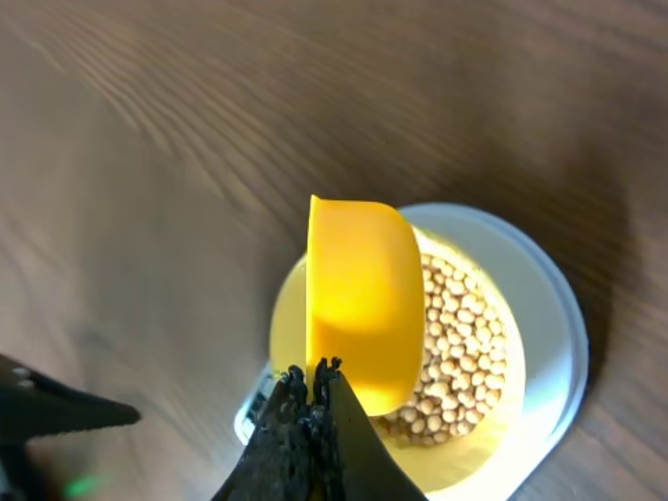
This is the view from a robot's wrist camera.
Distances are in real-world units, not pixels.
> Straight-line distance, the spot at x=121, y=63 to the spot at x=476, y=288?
about 0.420 m
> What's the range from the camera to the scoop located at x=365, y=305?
about 0.110 m
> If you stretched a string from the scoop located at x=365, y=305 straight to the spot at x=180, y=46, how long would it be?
about 0.386 m
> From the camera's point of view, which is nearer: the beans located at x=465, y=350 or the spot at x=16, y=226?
the beans located at x=465, y=350
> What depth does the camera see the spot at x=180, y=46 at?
about 0.404 m
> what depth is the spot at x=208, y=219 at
about 0.371 m
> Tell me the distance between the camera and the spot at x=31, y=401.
about 0.183 m
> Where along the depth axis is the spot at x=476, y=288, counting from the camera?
about 0.218 m
